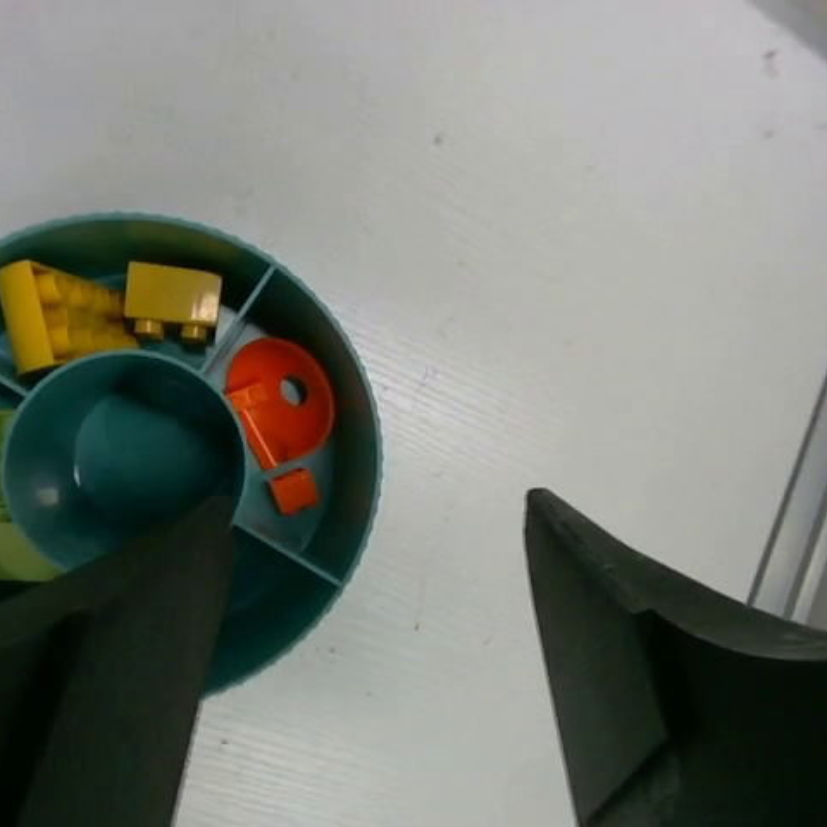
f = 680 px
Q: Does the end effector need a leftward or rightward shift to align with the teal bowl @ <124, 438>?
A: left
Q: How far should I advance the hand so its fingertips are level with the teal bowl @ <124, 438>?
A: 0.080 m
